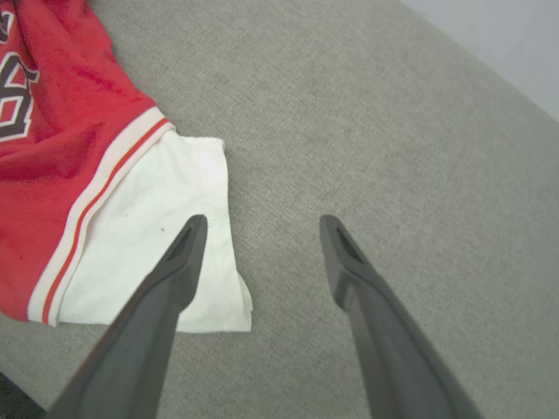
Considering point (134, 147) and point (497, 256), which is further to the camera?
point (497, 256)

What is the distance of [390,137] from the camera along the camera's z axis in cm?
24.9

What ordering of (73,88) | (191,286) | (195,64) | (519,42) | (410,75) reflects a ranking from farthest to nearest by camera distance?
1. (519,42)
2. (410,75)
3. (195,64)
4. (73,88)
5. (191,286)

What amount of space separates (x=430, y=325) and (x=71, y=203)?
26.2cm

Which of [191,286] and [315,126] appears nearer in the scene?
[191,286]

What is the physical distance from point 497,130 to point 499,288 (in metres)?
0.163

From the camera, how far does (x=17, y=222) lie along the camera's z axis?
0.163 metres

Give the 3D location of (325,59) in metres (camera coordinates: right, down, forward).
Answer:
(0.041, -0.135, 0.255)

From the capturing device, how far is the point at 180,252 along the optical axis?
8.9 cm

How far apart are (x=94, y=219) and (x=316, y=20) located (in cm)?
26.0

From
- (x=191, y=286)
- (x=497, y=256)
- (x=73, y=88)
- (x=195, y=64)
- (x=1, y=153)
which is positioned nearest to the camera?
(x=191, y=286)

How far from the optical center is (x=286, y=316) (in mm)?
192

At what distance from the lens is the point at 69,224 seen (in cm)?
16.8

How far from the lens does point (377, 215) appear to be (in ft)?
0.742

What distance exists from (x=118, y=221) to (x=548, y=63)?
2.104 feet

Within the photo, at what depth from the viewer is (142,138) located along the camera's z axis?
0.177m

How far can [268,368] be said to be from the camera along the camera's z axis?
184mm

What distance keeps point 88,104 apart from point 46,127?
0.030 metres

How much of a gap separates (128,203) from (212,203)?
0.053 meters

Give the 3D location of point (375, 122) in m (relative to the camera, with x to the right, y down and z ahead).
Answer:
(0.082, -0.075, 0.249)

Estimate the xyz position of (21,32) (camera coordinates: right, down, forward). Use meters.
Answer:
(-0.177, -0.122, 0.174)

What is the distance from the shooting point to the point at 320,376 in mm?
189
